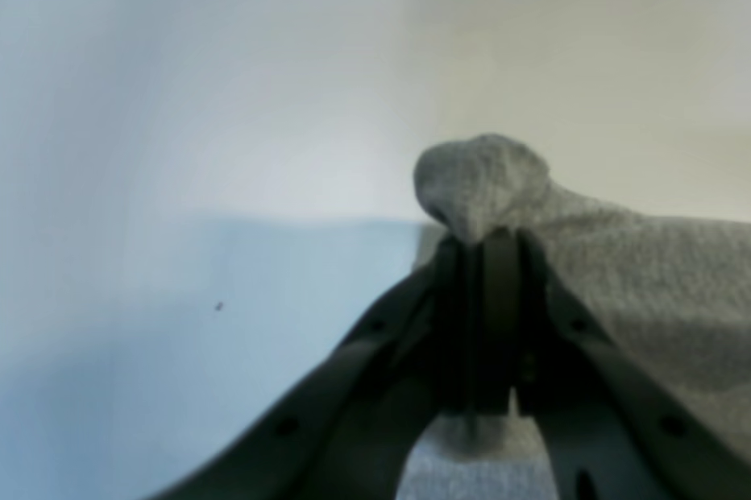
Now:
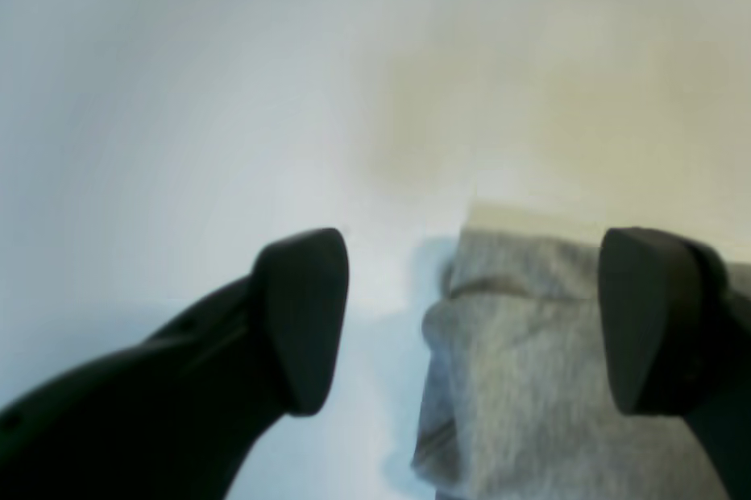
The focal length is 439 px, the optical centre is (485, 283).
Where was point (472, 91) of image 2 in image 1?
[392, 135]
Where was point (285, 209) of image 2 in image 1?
[162, 286]
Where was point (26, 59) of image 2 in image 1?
out of view
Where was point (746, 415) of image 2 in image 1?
on the gripper
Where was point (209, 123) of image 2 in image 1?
[51, 174]
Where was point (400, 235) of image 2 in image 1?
[308, 315]
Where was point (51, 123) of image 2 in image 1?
out of view
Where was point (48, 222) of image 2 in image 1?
out of view
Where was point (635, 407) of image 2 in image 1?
on the gripper
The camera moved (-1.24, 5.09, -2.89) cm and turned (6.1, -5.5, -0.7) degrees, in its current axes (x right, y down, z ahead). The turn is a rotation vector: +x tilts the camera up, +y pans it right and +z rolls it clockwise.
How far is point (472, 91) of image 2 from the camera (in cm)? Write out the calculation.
Same point in image 1: (392, 135)
Lens distortion: small
Without the rotation = (392, 135) rotated by (-6.1, 5.5, 0.7) degrees = (439, 186)
Disparity in y = 186 − 91 = 95 px
Pixels from centre = 186 − 283 = -97 px
Depth = (focal length × move down − pixels from centre × move ahead) ÷ disparity = (439 × 5.09 − (-97) × (-2.89)) ÷ 95 = (2234.51 − 280.33) ÷ 95 = 1954.18 ÷ 95 = 20.6 cm
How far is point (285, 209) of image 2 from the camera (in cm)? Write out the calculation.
Same point in image 1: (162, 286)
Lens distortion: small
Without the rotation = (162, 286) rotated by (-6.1, 5.5, 0.7) degrees = (221, 328)
Disparity in y = 328 − 209 = 119 px
Pixels from centre = 328 − 283 = 45 px
Depth = (focal length × move down − pixels from centre × move ahead) ÷ disparity = (439 × 5.09 − 45 × (-2.89)) ÷ 119 = (2234.51 − (-130.05)) ÷ 119 = 2364.56 ÷ 119 = 19.9 cm
